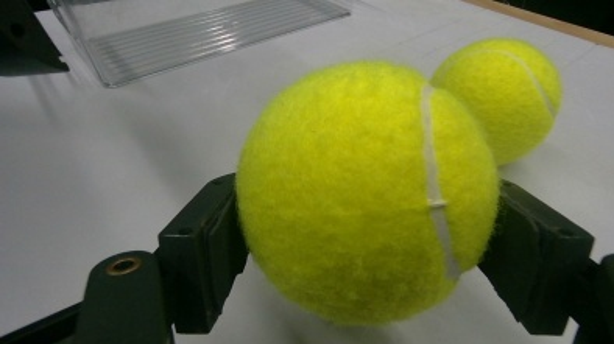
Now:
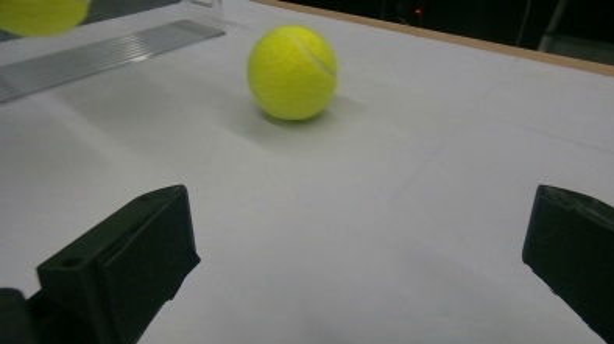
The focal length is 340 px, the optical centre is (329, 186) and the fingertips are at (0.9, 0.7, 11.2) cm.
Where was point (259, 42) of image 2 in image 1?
[460, 59]
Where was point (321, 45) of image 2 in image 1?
[554, 77]
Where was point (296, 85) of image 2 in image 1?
[510, 132]
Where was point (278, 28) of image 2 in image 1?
[493, 44]
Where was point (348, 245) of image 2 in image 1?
out of view
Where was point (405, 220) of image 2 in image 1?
out of view
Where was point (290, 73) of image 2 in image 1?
[509, 116]
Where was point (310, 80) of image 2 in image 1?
[533, 127]
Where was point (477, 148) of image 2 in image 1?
out of view
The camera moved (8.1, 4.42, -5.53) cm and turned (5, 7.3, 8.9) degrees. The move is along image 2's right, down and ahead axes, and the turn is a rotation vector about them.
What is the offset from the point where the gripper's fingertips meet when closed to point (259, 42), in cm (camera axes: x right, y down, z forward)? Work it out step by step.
In image 1: (460, 59)
Lens distortion: small
Corrected for the turn = (460, 59) rotated by (-5, -7.3, -8.9) degrees = (392, 81)
Disparity in x = 392 - 259 = 133 px
Pixels from centre = 392 - 329 = 63 px
Depth = (focal length * move right - pixels from centre * move ahead) / disparity = (340 * 8.1 - 63 * (-5.53)) / 133 = (2754 - (-348.39)) / 133 = 3102.39 / 133 = 23.3 cm
Right of the camera = (x - centre x) * depth / focal length = (259 - 329) * 23.3 / 340 = -4.8 cm
Down from the camera = (y - centre y) * depth / focal length = (42 - 186) * 23.3 / 340 = -9.9 cm
From the fingertips = (right, down, depth) - fingertips = (-4.8, -9.9, 23.3) - (0.9, 0.7, 11.2) = (-5.7, -10.6, 12.1) cm
Is that point where the fingertips would close? no
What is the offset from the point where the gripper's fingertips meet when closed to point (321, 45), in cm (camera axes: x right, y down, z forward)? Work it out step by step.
In image 1: (554, 77)
Lens distortion: small
Corrected for the turn = (554, 77) rotated by (-5, -7.3, -8.9) degrees = (477, 88)
Disparity in x = 477 - 321 = 156 px
Pixels from centre = 477 - 329 = 148 px
Depth = (focal length * move right - pixels from centre * move ahead) / disparity = (340 * 8.1 - 148 * (-5.53)) / 156 = (2754 - (-818.44)) / 156 = 3572.44 / 156 = 22.9 cm
Right of the camera = (x - centre x) * depth / focal length = (321 - 329) * 22.9 / 340 = -0.5 cm
Down from the camera = (y - centre y) * depth / focal length = (45 - 186) * 22.9 / 340 = -9.5 cm
From the fingertips = (right, down, depth) - fingertips = (-0.5, -9.5, 22.9) - (0.9, 0.7, 11.2) = (-1.4, -10.2, 11.7) cm
Is that point where the fingertips would close? no
